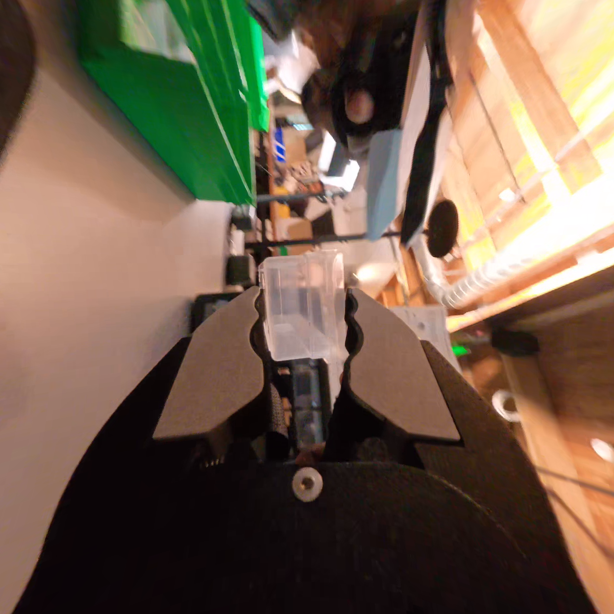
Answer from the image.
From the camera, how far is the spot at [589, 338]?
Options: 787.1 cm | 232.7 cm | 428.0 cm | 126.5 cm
232.7 cm
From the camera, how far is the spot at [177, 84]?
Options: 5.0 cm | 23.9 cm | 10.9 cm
23.9 cm
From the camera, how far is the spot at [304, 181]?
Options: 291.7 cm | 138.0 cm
291.7 cm
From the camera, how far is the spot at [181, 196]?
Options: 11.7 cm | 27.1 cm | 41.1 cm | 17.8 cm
41.1 cm
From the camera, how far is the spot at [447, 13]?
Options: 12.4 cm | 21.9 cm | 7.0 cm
12.4 cm
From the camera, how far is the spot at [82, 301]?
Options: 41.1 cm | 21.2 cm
21.2 cm
